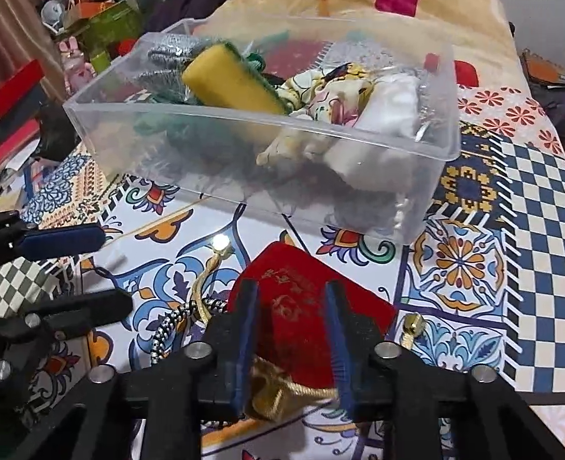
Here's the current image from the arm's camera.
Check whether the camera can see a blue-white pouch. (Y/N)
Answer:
N
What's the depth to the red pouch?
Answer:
about 12.9 cm
